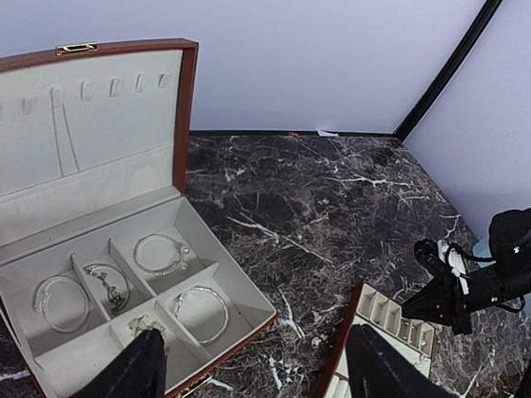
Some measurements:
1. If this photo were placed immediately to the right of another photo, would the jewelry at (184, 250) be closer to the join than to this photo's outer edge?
Yes.
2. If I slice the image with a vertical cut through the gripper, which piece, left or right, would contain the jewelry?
Left.
